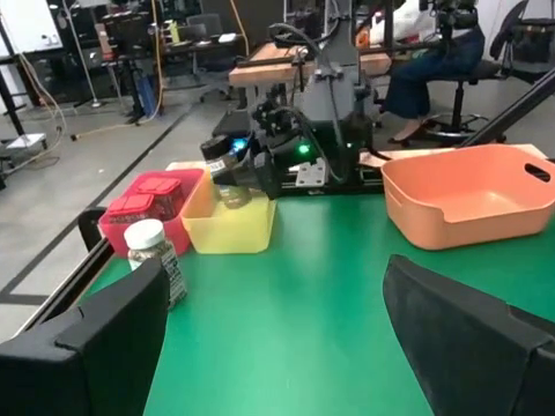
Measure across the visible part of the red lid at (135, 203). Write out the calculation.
Real size ~ 7.1 cm
Opposite edges: (107, 208), (153, 201)
Size in the image = sqrt((153 - 107)**2 + (208 - 201)**2) = 47 px
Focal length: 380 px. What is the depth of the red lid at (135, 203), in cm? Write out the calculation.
Depth = focal length * real size / size in the image = 380 * 7.1 / 47 = 57.4 cm
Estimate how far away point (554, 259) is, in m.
0.44
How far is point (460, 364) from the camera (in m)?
0.07
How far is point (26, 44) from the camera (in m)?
4.19
